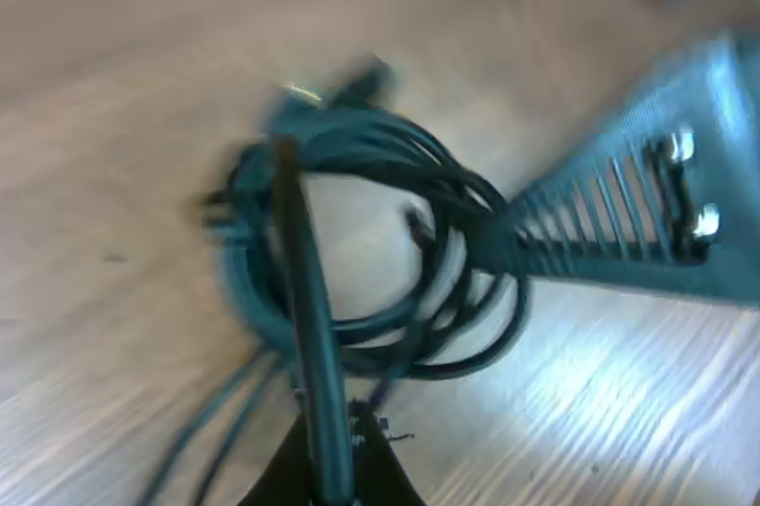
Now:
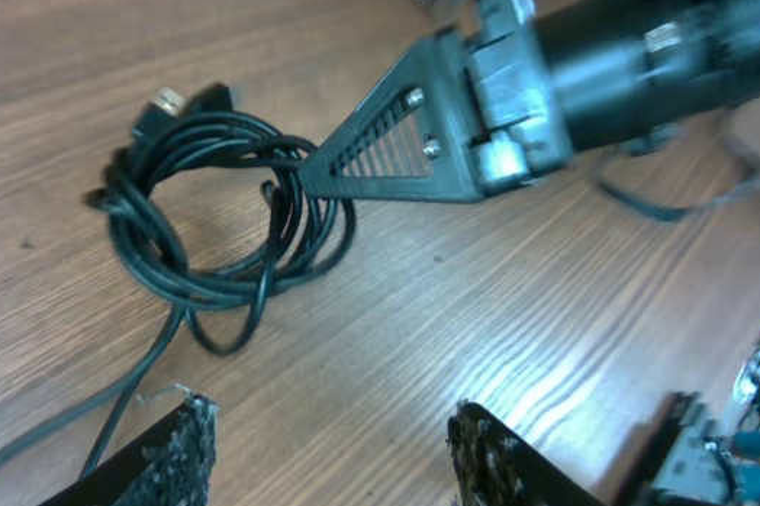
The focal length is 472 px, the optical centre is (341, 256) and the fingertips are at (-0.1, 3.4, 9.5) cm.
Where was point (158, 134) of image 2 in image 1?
[304, 135]
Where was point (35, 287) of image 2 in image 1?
[124, 312]
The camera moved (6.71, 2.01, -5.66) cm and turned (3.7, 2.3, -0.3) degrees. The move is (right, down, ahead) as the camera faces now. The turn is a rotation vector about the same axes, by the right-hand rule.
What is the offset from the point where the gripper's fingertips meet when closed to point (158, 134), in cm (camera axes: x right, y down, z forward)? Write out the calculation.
Same point in image 1: (304, 135)
Lens distortion: small
With the camera's turn undone = (304, 135) rotated by (-3.7, -2.3, 0.3) degrees = (286, 166)
Disparity in x = 286 - 158 = 128 px
Pixels from centre = 286 - 341 = -55 px
Depth = (focal length * move right - pixels from centre * move ahead) / disparity = (472 * 6.71 - (-55) * (-5.66)) / 128 = (3167.12 - 311.3) / 128 = 2855.82 / 128 = 22.3 cm
Right of the camera = (x - centre x) * depth / focal length = (158 - 341) * 22.3 / 472 = -8.6 cm
Down from the camera = (y - centre y) * depth / focal length = (134 - 256) * 22.3 / 472 = -5.8 cm
Offset = (right, down, depth) - fingertips = (-8.6, -5.8, 22.3) - (-0.1, 3.4, 9.5) = (-8.5, -9.2, 12.8) cm
Between the fingers? no
